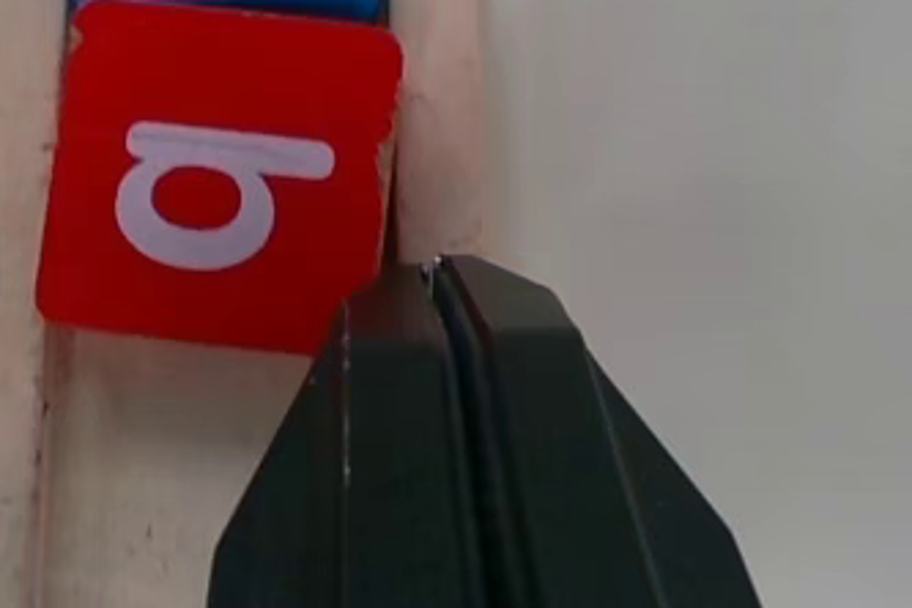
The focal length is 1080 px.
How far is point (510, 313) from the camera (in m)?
0.08
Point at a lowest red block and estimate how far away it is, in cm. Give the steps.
Pixel: (220, 160)
Edges: (200, 342), (241, 13)
Apparent size = sqrt((241 - 200)**2 + (342 - 13)**2) = 332 px
True size ~ 3.1 cm
Distance from the camera = focal length * true size / apparent size = 1080 * 3.1 / 332 = 10.1 cm
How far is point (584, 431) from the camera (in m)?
0.07
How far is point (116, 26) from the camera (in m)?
0.10
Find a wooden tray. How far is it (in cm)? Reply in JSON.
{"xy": [39, 483], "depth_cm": 10.2}
